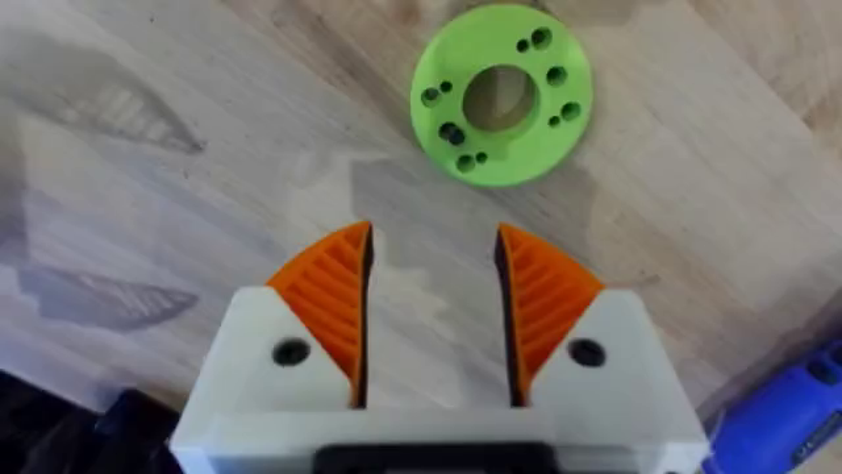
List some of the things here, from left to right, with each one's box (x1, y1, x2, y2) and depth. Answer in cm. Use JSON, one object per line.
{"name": "green round disc", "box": [410, 5, 593, 187], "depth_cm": 22.4}
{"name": "blue plastic tool", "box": [704, 340, 842, 474], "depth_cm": 31.6}

